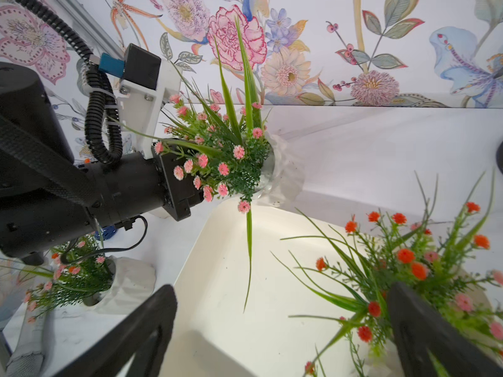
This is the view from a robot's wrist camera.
The potted gypsophila seen at (401, 255), left or right of the fingertips, and how much?
8.2 cm right
Estimate the vertical offset, in the gripper frame, from the end-effector axis to the white plate seen at (229, 342).
26.7 cm down
how far do the fingers have to go forward to get to the potted gypsophila seen at (401, 255)
About 4.4 cm
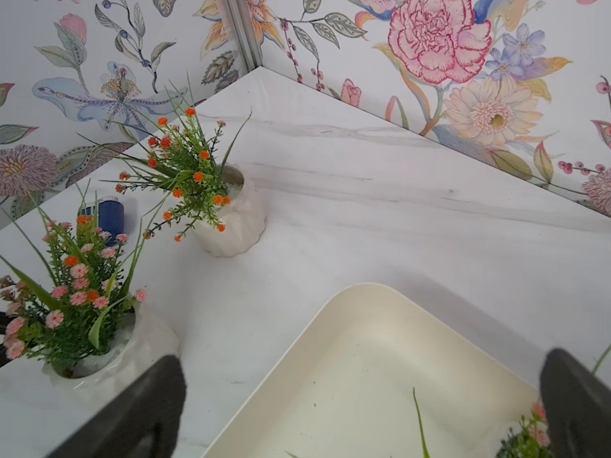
The tray seen at (331, 407), left or right of the fingertips, and how much?
2.7 cm left
Estimate the vertical offset, in the gripper frame, from the end-effector axis to the tray seen at (331, 407).
24.9 cm down
how far do the fingers have to go forward to get to the tray seen at (331, 407)
About 15.3 cm
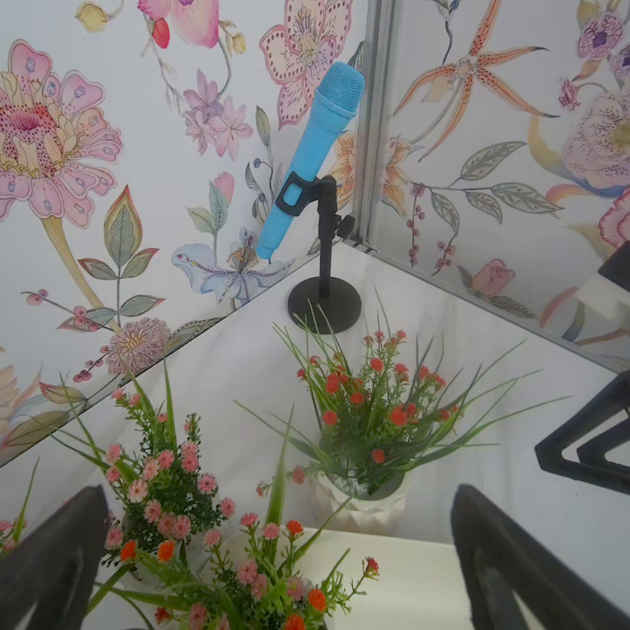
The blue microphone seen at (342, 88), left or right of the fingertips, and how much?
6.2 cm right
Estimate the vertical offset, in the gripper frame, from the end-effector axis to the pink-bloomed plant seen at (254, 591).
11.0 cm down
how far do the fingers have to go forward to get to the blue microphone seen at (342, 88)
About 33.9 cm
